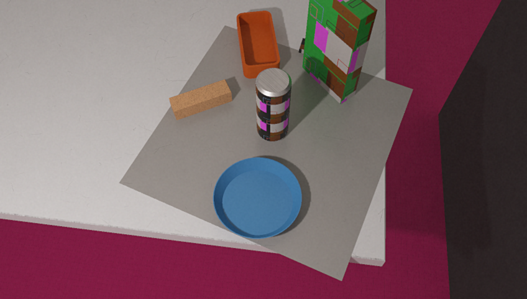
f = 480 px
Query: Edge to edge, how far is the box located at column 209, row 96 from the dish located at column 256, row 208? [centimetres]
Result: 12.7 centimetres
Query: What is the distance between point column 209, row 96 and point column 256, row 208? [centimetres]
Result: 21.2 centimetres
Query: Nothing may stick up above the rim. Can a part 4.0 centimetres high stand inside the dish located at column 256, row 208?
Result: no
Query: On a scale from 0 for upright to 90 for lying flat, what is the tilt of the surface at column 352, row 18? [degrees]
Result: 1°
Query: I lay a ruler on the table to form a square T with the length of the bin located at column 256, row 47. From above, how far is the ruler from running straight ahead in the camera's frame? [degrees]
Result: 82°
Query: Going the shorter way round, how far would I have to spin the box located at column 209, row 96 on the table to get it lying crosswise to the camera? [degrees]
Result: 23°
